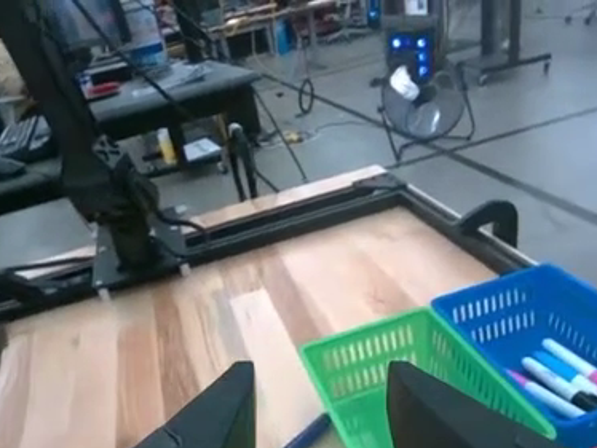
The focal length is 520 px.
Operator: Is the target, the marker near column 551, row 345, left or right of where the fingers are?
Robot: right
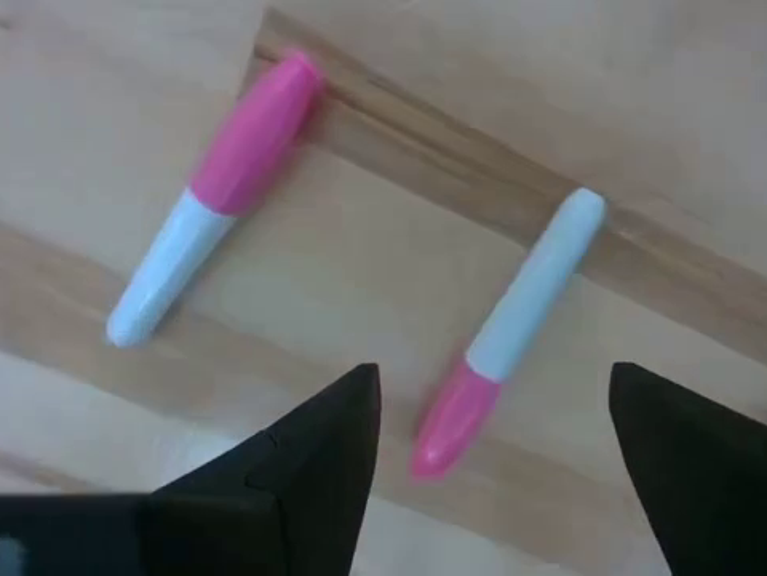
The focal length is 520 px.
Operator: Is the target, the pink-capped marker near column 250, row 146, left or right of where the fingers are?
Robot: left
